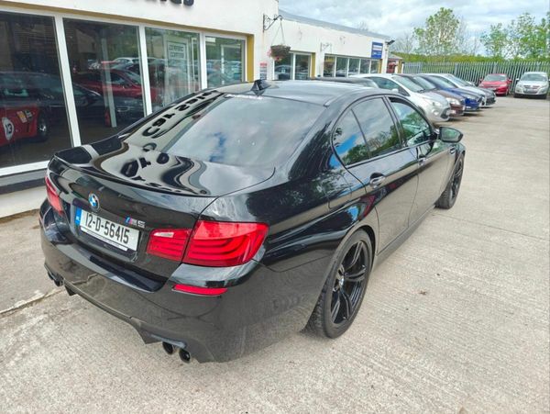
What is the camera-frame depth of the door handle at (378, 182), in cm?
236.6
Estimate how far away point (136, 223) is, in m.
1.676
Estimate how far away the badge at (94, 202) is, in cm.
182.5
